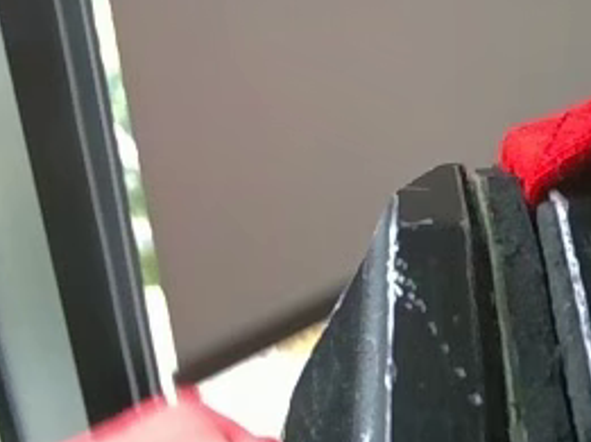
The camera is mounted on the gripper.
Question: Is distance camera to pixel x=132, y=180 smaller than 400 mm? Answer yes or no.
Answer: No.

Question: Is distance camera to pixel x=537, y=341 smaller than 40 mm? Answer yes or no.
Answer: No.

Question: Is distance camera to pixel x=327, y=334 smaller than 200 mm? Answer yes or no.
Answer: Yes.

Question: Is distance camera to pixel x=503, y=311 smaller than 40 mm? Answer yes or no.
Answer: No.

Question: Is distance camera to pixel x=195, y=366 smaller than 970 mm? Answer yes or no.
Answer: Yes.

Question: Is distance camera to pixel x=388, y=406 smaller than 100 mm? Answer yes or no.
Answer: Yes.

